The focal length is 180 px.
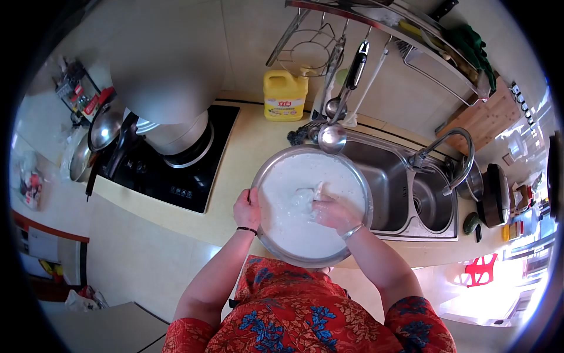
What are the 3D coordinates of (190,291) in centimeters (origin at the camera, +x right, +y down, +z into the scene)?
(-17.6, 21.0, 25.4)

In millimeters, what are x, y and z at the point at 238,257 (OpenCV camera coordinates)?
(-102, 173, 359)

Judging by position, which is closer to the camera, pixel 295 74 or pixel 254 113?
pixel 295 74

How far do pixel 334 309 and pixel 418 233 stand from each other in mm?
580

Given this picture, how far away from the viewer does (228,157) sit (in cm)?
62.7

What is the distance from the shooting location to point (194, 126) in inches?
18.42

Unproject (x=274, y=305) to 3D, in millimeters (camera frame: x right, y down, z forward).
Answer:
(-18, 210, 244)

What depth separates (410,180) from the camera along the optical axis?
0.66 metres

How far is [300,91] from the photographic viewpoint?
0.55 meters

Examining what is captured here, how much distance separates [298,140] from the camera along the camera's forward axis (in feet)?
2.06

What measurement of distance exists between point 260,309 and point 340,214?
0.887 ft

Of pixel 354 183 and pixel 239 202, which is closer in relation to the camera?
pixel 239 202

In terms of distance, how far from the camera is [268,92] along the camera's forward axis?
54.2 centimetres

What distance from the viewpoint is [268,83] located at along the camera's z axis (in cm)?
51.6

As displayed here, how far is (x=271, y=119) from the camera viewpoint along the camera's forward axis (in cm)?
66.4

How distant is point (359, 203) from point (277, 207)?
9.34 inches

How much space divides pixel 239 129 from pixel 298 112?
0.23 metres

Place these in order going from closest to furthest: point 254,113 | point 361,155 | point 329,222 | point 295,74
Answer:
point 329,222
point 295,74
point 254,113
point 361,155

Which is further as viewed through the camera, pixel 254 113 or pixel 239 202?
pixel 254 113

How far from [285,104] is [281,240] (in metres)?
0.43

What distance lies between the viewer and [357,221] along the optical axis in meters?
0.40

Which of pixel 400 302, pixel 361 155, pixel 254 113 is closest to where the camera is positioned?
pixel 400 302

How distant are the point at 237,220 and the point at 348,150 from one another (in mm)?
597
